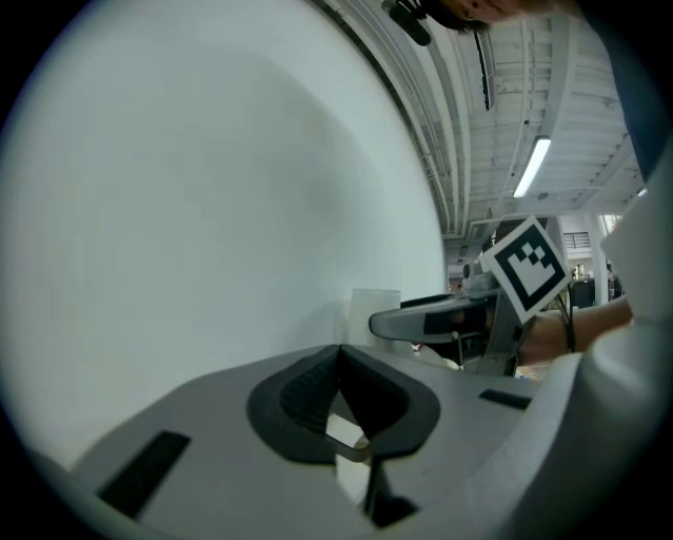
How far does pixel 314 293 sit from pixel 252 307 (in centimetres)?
7.1

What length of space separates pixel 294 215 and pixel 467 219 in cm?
336.2

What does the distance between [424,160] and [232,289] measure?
214.2 cm

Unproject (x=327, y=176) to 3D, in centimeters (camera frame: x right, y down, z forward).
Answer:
(-1.3, -13.1, 20.3)

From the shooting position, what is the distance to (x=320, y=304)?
181 mm

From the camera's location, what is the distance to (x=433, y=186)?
1.807 meters

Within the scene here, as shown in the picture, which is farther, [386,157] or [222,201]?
[386,157]

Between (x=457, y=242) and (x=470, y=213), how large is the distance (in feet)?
5.247

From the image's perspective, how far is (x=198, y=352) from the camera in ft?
0.272

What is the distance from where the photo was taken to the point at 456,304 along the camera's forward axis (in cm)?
11.3

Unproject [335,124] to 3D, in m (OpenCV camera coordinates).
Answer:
(-0.002, -0.262, 0.227)

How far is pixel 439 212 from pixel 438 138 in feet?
5.092

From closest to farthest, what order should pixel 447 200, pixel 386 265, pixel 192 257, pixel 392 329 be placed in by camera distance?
pixel 192 257 → pixel 392 329 → pixel 386 265 → pixel 447 200

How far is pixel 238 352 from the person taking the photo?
10.6 cm

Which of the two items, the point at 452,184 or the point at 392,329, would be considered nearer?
the point at 392,329

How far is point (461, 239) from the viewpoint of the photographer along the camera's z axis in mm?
3475

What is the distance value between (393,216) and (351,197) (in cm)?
21.6

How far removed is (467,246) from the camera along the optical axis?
3.816 metres

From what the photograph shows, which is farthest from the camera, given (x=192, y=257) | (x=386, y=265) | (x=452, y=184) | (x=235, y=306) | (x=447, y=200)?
(x=447, y=200)

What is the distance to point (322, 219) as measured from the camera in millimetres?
192

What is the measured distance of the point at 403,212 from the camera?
51.4 centimetres

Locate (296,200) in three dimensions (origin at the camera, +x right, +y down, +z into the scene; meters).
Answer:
(-0.043, -0.075, 0.161)
